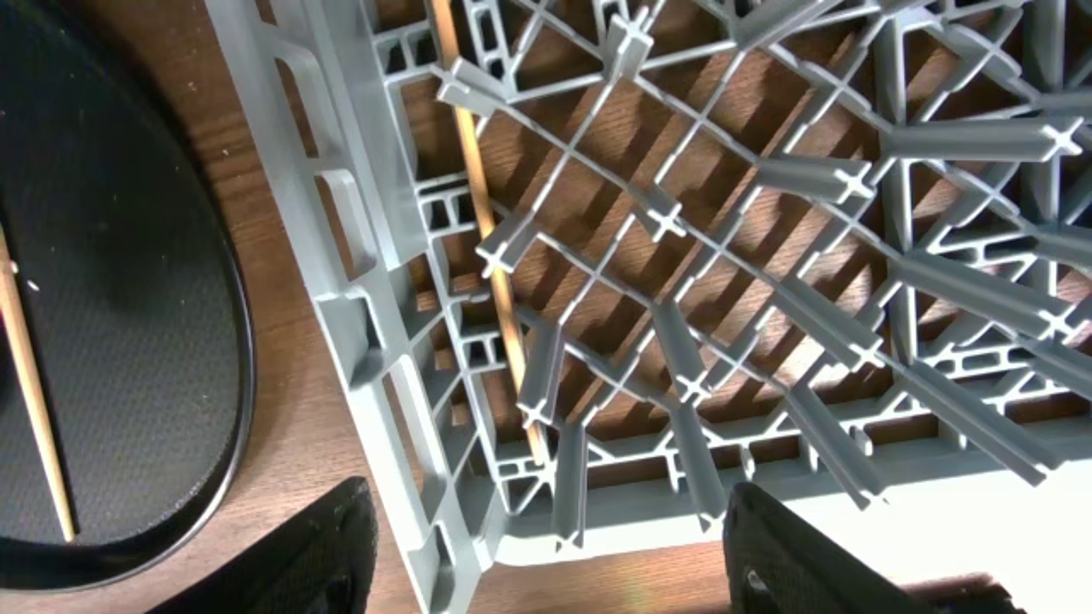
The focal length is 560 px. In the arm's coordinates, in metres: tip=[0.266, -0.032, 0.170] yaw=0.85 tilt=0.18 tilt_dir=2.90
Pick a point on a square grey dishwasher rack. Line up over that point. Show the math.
Square grey dishwasher rack: pixel (790, 169)
Spot straight below the gripper: (573, 279)
Offset right in the picture ≈ 0.076 m
Offset up in the picture ≈ 0.053 m
Picture right, in the arm's axes = (cos(yaw), sin(yaw)) = (cos(0.85), sin(0.85)) = (0.660, 0.751)
Picture up, in the arm's axes = (-sin(yaw), cos(yaw)) = (-0.751, 0.660)
Move = offset right × picture right + offset up × picture up = 0.076 × (0.660, 0.751) + 0.053 × (-0.751, 0.660) = (0.010, 0.092) m
Goal = tip + move = (0.266, -0.032) + (0.010, 0.092) = (0.276, 0.060) m
Length of the move = √(0.010² + 0.092²) = 0.093 m
Already lined up (within 0.02 m)? 0.093 ≥ 0.02, so no
